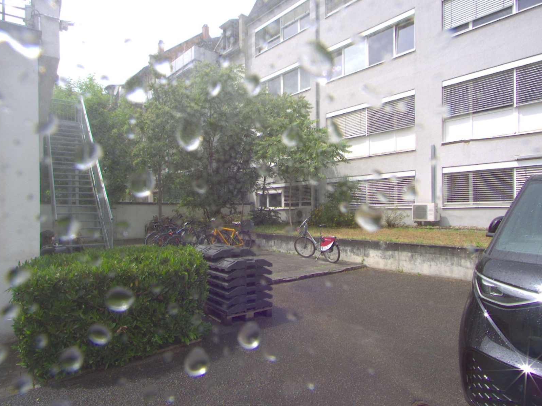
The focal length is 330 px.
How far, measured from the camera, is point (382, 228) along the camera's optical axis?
43.3 ft

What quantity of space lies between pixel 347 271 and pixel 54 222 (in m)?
7.19

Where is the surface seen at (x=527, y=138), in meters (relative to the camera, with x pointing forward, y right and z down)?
(10.95, 8.01, -1.93)

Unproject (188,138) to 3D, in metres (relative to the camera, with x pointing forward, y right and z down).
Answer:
(12.50, -3.12, -2.35)

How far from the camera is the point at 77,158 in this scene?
12208 mm

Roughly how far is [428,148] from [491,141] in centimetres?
200

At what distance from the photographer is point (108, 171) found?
14664mm

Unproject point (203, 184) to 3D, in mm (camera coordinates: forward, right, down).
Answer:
(16003, -3290, -838)

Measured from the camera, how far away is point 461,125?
12446 mm

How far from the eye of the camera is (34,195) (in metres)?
4.39

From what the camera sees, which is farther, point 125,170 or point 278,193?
point 278,193

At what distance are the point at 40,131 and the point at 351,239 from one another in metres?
7.56

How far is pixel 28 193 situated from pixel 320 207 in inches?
466

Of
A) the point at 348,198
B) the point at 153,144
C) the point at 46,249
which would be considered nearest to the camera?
the point at 46,249

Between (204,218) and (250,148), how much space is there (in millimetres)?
5891

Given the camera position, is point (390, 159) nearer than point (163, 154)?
No

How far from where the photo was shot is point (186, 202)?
50.5ft

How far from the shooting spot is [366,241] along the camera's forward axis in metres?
8.72

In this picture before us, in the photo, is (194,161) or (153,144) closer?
(153,144)

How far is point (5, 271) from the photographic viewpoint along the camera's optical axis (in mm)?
4162

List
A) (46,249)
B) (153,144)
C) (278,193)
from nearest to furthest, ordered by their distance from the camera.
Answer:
(46,249) < (153,144) < (278,193)

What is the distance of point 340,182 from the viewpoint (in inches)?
627

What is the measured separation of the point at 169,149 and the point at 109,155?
456cm
